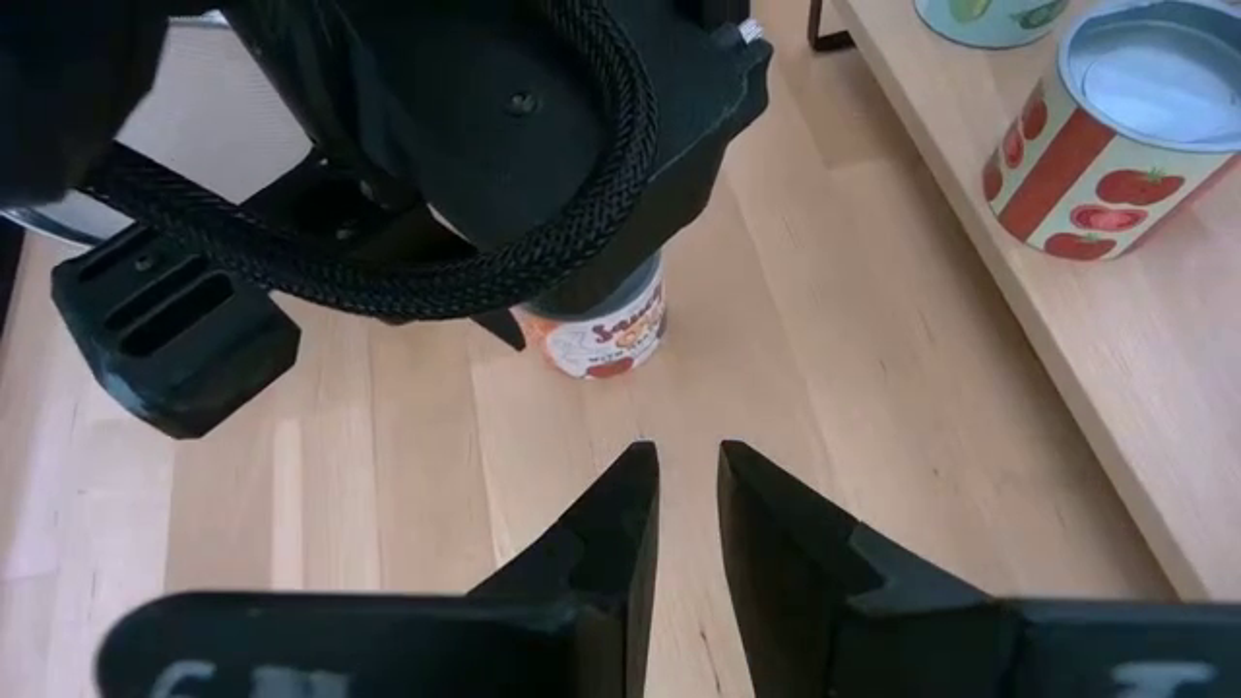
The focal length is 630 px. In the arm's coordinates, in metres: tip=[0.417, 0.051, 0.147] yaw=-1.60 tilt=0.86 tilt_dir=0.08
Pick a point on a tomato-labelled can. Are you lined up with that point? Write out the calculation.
Tomato-labelled can: at (1121, 138)
Going straight down, the gripper lands at: (704, 590)
Gap right in the picture ≈ 0.130 m
Gap up in the picture ≈ 0.106 m
Picture right, in the arm's axes = (cos(yaw), sin(yaw)) = (cos(-1.60), sin(-1.60)) = (-0.029, -1.000)
Picture up, in the arm's axes = (-sin(yaw), cos(yaw)) = (1.000, -0.029)
Move = gap right · picture right + gap up · picture up = 0.130 · (-0.029, -1.000) + 0.106 · (1.000, -0.029) = (0.102, -0.133) m
Goal = tip + move = (0.417, 0.051) + (0.102, -0.133) = (0.519, -0.082) m
Length of the move = √(0.102² + (-0.133)²) = 0.168 m
Lined up (within 0.02 m)? 0.168 ≥ 0.02, so no
